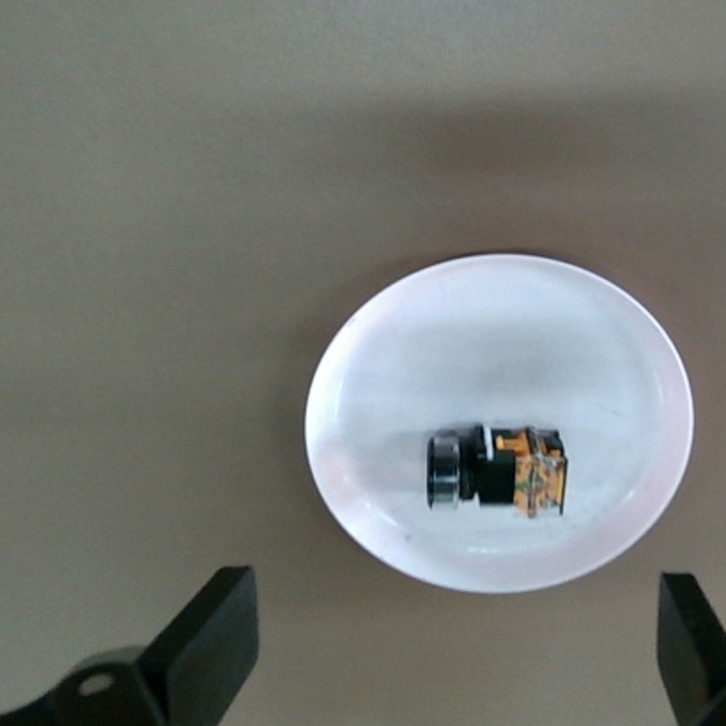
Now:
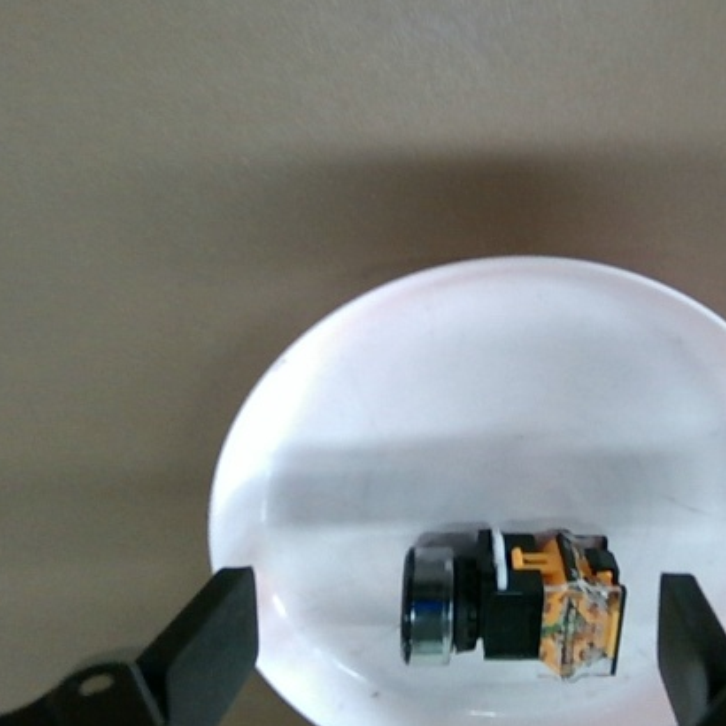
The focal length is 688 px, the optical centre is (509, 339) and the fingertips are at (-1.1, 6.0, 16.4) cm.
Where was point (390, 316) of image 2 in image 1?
[415, 290]
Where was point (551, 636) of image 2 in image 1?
[521, 490]
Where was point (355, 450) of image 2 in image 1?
[394, 376]
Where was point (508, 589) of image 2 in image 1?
[494, 460]
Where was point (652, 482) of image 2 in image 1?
[588, 396]
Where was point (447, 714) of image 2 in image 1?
[455, 550]
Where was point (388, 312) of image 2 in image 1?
[414, 288]
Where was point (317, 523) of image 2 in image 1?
[370, 423]
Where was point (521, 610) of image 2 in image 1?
[502, 473]
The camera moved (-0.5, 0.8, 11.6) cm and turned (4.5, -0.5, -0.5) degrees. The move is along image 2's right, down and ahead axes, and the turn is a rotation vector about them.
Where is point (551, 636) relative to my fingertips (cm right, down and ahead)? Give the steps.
Match in image 1: (521, 490)
Lens distortion: small
Corrected for the turn = (521, 490) rotated by (-4.5, 0.5, 0.5) degrees = (526, 548)
Disparity in y = 548 - 636 = -88 px
Pixels from centre = 548 - 339 = 209 px
Depth = (focal length * move down - pixels from centre * move ahead) / disparity = (688 * 0.8 - 209 * 11.6) / (-88) = (550.4 - 2424.4) / (-88) = -1874 / (-88) = 21.3 cm
Right of the camera = (x - centre x) * depth / focal length = (551 - 509) * 21.3 / 688 = 1.3 cm
Down from the camera = (y - centre y) * depth / focal length = (636 - 339) * 21.3 / 688 = 9.2 cm
Offset = (right, down, depth) - fingertips = (1.3, 9.2, 21.3) - (-1.1, 6.0, 16.4) = (2.4, 3.2, 4.9) cm
Between the fingers? no
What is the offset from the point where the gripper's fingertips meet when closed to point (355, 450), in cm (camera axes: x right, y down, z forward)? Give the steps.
Match in image 1: (394, 376)
Lens distortion: small
Corrected for the turn = (394, 376) rotated by (-4.5, 0.5, 0.5) degrees = (399, 429)
Disparity in x = 399 - 355 = 44 px
Pixels from centre = 399 - 509 = -110 px
Depth = (focal length * move right - pixels from centre * move ahead) / disparity = (688 * (-0.5) - (-110) * 11.6) / 44 = (-344 - (-1276)) / 44 = 932 / 44 = 21.2 cm
Right of the camera = (x - centre x) * depth / focal length = (355 - 509) * 21.2 / 688 = -4.7 cm
Down from the camera = (y - centre y) * depth / focal length = (450 - 339) * 21.2 / 688 = 3.4 cm
Offset = (right, down, depth) - fingertips = (-4.7, 3.4, 21.2) - (-1.1, 6.0, 16.4) = (-3.6, -2.6, 4.8) cm
Between the fingers? no
